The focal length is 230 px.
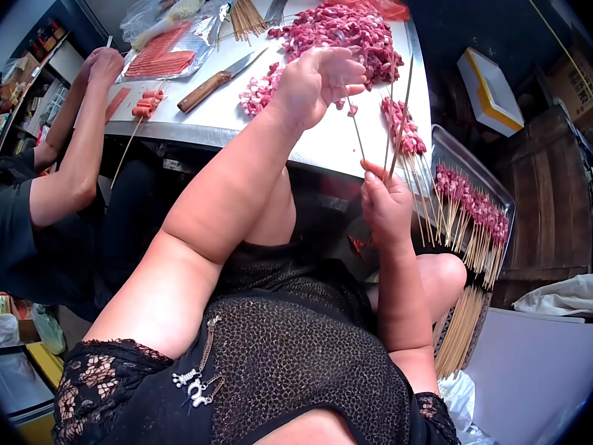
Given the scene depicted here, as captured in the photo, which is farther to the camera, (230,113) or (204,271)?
(230,113)

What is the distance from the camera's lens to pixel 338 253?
2.730 feet

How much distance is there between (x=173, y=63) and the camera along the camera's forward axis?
0.389 metres

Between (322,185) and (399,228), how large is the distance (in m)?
0.505

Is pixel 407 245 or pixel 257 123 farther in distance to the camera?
pixel 407 245

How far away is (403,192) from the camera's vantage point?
29.1 cm

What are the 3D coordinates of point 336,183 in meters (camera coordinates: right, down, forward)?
(0.140, -0.137, 0.787)

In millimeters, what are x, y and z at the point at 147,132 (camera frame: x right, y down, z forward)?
(-306, -183, 369)

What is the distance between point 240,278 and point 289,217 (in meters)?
0.125

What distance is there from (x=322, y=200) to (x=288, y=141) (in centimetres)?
46.1

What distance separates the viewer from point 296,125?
0.247 meters

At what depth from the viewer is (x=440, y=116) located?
0.773 meters

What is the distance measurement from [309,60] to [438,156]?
61.4 cm

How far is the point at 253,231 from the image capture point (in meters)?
0.304

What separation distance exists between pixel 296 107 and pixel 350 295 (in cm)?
36.7

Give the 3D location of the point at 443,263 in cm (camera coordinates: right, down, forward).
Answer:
(28.2, 8.0, 36.8)

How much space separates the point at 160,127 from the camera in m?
0.369

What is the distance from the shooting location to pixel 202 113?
1.222ft

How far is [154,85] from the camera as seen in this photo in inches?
15.12

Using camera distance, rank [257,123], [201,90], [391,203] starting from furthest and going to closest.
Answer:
[201,90], [391,203], [257,123]

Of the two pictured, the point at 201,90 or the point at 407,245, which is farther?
the point at 201,90

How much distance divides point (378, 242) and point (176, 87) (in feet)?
1.657

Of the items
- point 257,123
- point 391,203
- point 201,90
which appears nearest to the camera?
point 257,123
